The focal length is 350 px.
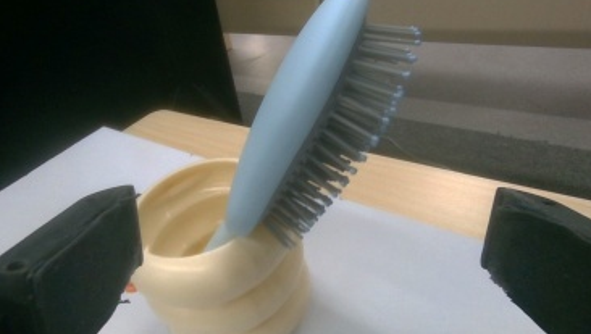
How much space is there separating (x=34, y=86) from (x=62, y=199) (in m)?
0.938

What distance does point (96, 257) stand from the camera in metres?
0.067

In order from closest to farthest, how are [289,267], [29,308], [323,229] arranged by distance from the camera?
1. [29,308]
2. [289,267]
3. [323,229]

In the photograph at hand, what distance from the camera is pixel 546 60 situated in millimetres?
1791

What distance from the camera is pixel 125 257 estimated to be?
0.253 ft

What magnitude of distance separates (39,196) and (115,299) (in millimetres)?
415

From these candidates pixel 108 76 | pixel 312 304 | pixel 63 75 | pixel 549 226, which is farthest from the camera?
pixel 108 76

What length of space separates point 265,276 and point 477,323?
14.2 centimetres

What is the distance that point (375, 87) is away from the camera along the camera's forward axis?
0.363 ft

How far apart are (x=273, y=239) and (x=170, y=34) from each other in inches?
54.04

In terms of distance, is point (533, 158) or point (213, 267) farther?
point (533, 158)

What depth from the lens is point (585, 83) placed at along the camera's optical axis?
1595 mm

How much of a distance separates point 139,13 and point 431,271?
139.4 centimetres

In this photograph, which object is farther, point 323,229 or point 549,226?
point 323,229

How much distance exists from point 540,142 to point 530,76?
1.747 ft

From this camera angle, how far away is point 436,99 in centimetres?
164.7

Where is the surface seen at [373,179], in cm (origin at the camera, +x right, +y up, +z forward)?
(8.2, -1.4, 37.5)

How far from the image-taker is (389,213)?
30.6 cm

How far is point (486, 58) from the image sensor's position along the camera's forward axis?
1872 mm

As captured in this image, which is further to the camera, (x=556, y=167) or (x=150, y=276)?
(x=556, y=167)

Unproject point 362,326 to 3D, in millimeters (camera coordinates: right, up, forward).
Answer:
(44, -105, 231)

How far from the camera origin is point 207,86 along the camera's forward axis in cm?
150.0

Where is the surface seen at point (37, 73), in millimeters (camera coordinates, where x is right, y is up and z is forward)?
(-818, 298, 1069)
